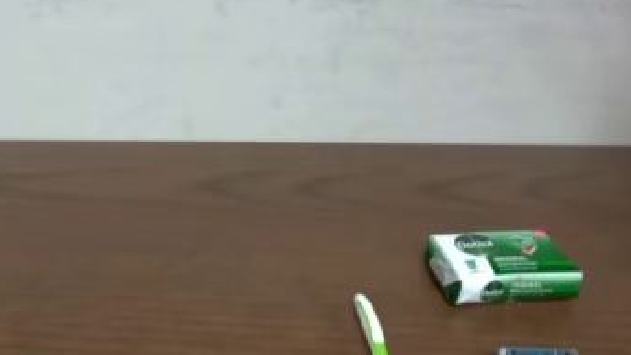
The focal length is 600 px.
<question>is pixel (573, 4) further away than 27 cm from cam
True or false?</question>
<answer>True</answer>
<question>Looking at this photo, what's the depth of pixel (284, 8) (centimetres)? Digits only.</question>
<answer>56.1</answer>
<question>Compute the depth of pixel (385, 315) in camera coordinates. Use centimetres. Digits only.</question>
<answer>38.3</answer>
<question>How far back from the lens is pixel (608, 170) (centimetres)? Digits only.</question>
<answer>61.0</answer>
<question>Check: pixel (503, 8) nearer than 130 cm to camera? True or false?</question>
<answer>True</answer>
